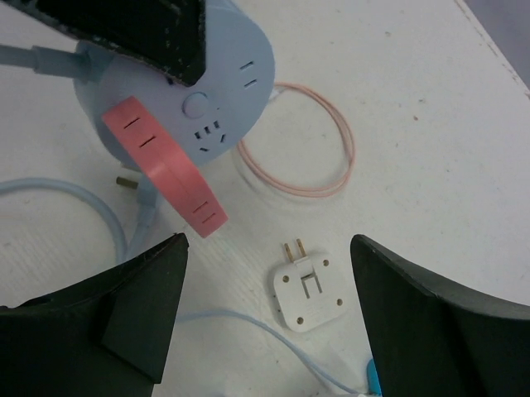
the white adapter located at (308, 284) is the destination; in depth from the camera, the pink charger goes farther
The sideways direction that takes the gripper toward the pink charger is left.
With respect to the white adapter, the fingertips show up on the left side of the frame.
